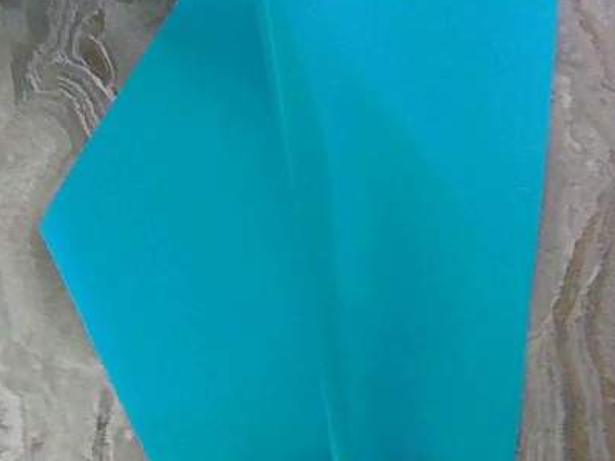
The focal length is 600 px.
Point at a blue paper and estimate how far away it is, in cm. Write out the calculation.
Position in the image: (290, 228)
Opposite edges: (55, 200), (534, 246)
Span in pixels = sqrt((534 - 55)^2 + (246 - 200)^2) = 481 px
Real span: about 9.9 cm
Depth = focal length * real span / span in pixels = 600 * 9.9 / 481 = 12.3 cm
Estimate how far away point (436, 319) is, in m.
0.12
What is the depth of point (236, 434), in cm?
10.1
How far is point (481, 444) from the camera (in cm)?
10.7
